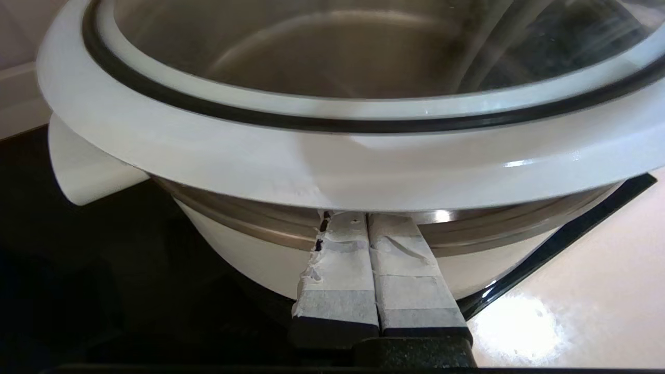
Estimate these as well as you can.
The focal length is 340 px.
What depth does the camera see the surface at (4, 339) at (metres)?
0.221 metres

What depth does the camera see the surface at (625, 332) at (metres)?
0.221 metres

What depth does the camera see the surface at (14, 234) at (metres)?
0.262 metres

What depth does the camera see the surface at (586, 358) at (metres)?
0.214 metres

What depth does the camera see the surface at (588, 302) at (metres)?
0.232 metres

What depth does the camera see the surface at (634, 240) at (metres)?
0.255 metres

